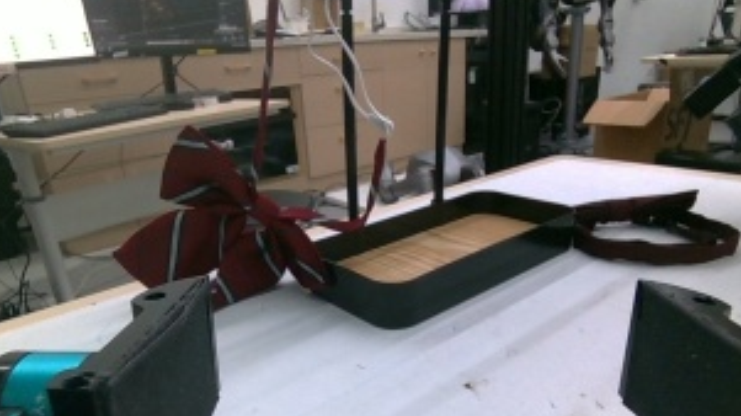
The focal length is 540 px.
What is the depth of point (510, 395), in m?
0.25
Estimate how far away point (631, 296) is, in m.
0.34
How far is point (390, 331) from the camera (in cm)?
31.5
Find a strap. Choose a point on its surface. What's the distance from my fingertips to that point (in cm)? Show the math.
Where the fingertips would meet: pixel (412, 318), depth ≈ 11.4 cm
Strap: pixel (660, 212), depth ≈ 43.8 cm
Ahead = object depth - fingertip depth = 43.8 - 11.4 = 32.4 cm
Right of the fingertips ≈ 23.2 cm
Down from the fingertips ≈ -6.5 cm
Straight-line distance = √(ahead² + right² + down²) = √(32.4² + 23.2² + (-6.5)²) = 40.4 cm
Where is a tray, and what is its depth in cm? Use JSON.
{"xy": [422, 240], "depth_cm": 42.6}
